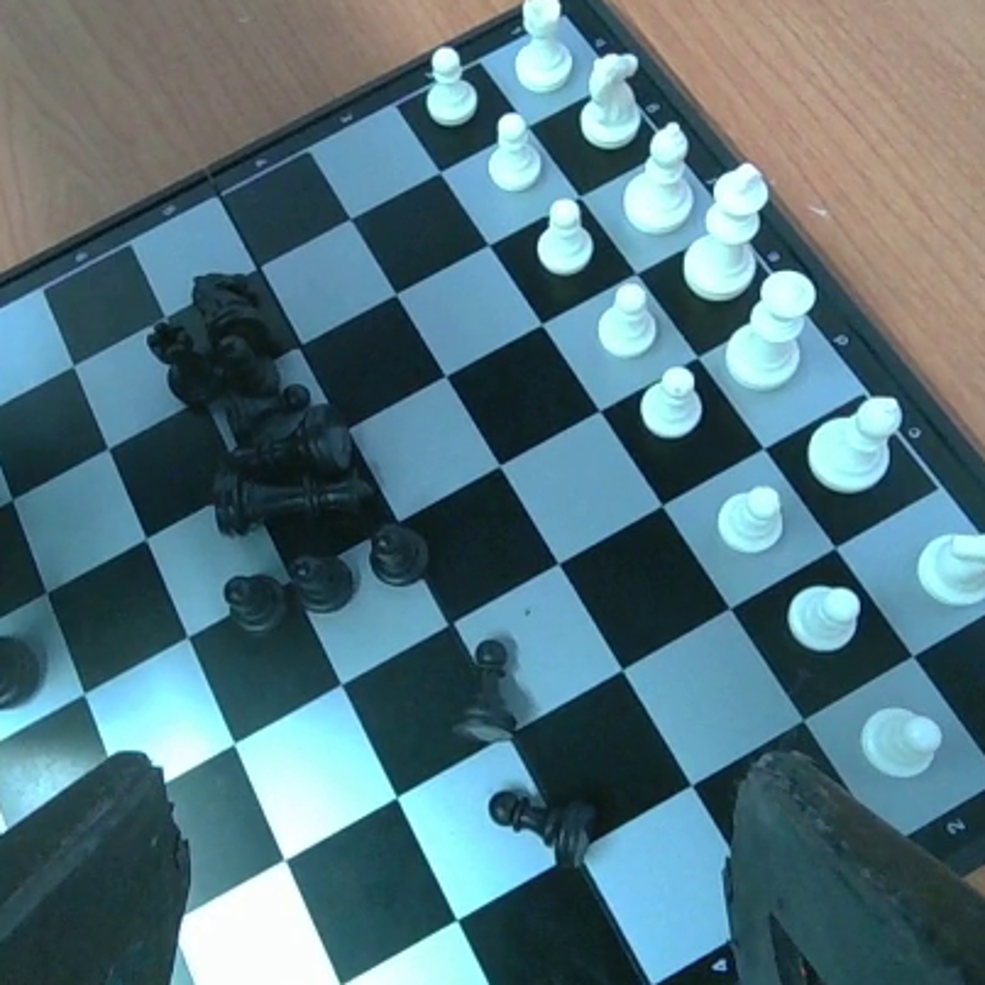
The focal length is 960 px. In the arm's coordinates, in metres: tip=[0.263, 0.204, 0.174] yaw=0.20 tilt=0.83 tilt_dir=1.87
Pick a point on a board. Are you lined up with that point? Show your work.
Board: at (367, 917)
Where the gripper would land if it went straight down: (514, 826)
Error right in the image ~ -0.036 m
Error up in the image ~ -0.021 m
Image right, in the arm's axes = (cos(yaw), sin(yaw)) = (cos(0.20), sin(0.20)) = (0.980, 0.199)
Image up, in the arm's axes = (-sin(yaw), cos(yaw)) = (-0.199, 0.980)
Move = error right * image right + error up * image up = -0.036 * (0.980, 0.199) + (-0.021) * (-0.199, 0.980) = (-0.031, -0.028) m
Goal = tip + move = (0.263, 0.204) + (-0.031, -0.028) = (0.232, 0.176) m
Distance to move = sqrt((-0.031)**2 + (-0.028)**2) = 0.042 m
Lined up (within 0.02 m)? 0.042 >= 0.02, so no
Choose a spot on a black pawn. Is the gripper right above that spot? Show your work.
Black pawn: at (399, 553)
Where the gripper would land if it went straight down: (514, 826)
Error right in the image ~ -0.029 m
Error up in the image ~ 0.065 m
Image right, in the arm's axes = (cos(yaw), sin(yaw)) = (cos(0.20), sin(0.20)) = (0.980, 0.199)
Image up, in the arm's axes = (-sin(yaw), cos(yaw)) = (-0.199, 0.980)
Move = error right * image right + error up * image up = -0.029 * (0.980, 0.199) + 0.065 * (-0.199, 0.980) = (-0.041, 0.058) m
Goal = tip + move = (0.263, 0.204) + (-0.041, 0.058) = (0.222, 0.262) m
Distance to move = sqrt((-0.041)**2 + 0.058**2) = 0.071 m
Lined up (within 0.02 m)? 0.071 >= 0.02, so no
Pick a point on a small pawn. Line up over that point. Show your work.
Small pawn: at (626, 331)
Where the gripper would land if it went straight down: (514, 826)
Error right in the image ~ 0.032 m
Error up in the image ~ 0.126 m
Image right, in the arm's axes = (cos(yaw), sin(yaw)) = (cos(0.20), sin(0.20)) = (0.980, 0.199)
Image up, in the arm's axes = (-sin(yaw), cos(yaw)) = (-0.199, 0.980)
Move = error right * image right + error up * image up = 0.032 * (0.980, 0.199) + 0.126 * (-0.199, 0.980) = (0.006, 0.130) m
Goal = tip + move = (0.263, 0.204) + (0.006, 0.130) = (0.269, 0.334) m
Distance to move = sqrt(0.006**2 + 0.130**2) = 0.130 m
Lined up before moving (within 0.02 m)? 0.130 >= 0.02, so no
